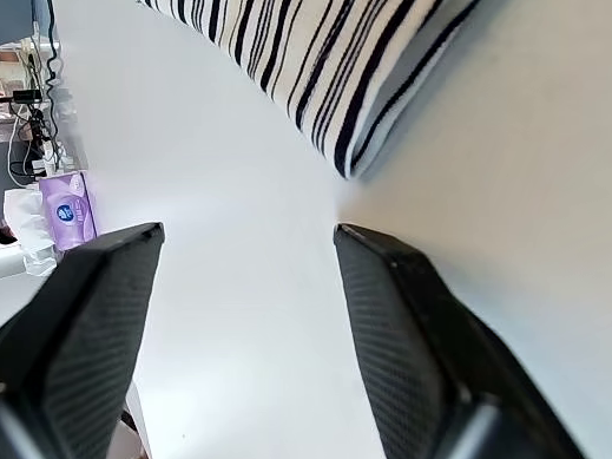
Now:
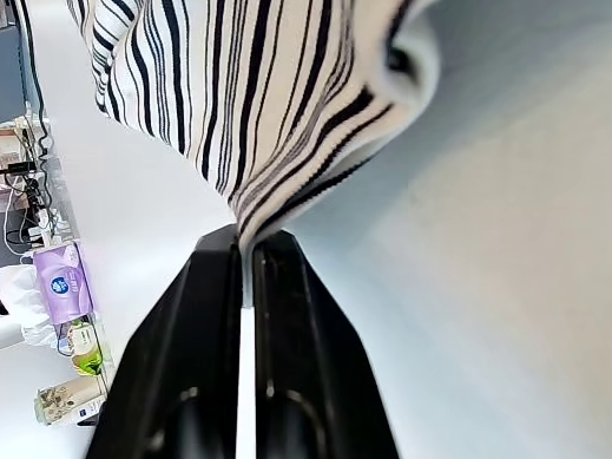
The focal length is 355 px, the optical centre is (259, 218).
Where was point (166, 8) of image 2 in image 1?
out of view
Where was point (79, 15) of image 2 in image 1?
out of view
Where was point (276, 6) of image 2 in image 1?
out of view
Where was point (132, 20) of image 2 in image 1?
out of view
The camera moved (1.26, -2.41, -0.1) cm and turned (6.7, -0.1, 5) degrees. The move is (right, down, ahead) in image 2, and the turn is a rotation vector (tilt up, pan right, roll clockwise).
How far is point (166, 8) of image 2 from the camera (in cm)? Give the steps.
In image 1: out of view, so can't triangulate
Depth by eye ≈ 12.8 cm
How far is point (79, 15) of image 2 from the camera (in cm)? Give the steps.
In image 1: out of view, so can't triangulate
Depth by eye ≈ 21.0 cm
